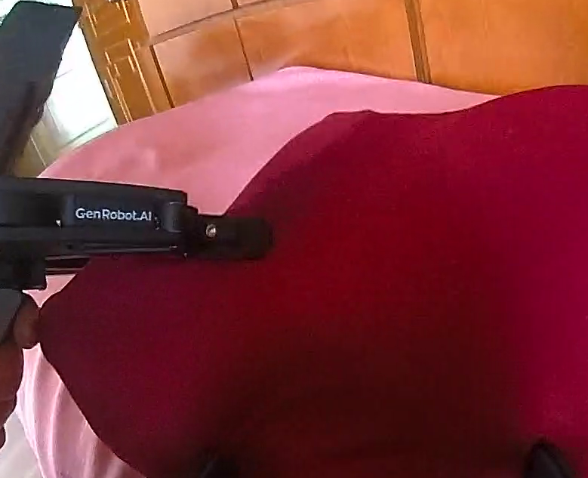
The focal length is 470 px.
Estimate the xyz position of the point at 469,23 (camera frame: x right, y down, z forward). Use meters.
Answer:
(0.219, -0.303, 0.558)

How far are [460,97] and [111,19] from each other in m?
1.733

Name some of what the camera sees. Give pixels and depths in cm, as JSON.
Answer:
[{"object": "wooden headboard", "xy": [526, 20], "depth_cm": 49.5}]

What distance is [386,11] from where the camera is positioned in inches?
25.30

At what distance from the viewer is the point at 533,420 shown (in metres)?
0.110

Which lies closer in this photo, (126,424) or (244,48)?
(126,424)

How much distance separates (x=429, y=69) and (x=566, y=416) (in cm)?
62.6

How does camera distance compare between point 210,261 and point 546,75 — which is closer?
point 210,261

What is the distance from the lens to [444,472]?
0.113 meters

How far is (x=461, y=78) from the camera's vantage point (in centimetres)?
61.2

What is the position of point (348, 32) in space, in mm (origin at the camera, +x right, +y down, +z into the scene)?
(75, -342, 715)

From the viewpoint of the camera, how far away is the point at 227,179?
1.539 feet

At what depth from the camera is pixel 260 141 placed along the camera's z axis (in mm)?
548

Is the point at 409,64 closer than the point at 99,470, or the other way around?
the point at 99,470

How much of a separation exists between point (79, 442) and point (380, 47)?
66.2 centimetres

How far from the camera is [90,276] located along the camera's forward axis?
0.160 m

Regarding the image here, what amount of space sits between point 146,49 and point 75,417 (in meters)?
1.158

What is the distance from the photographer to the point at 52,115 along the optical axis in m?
2.963
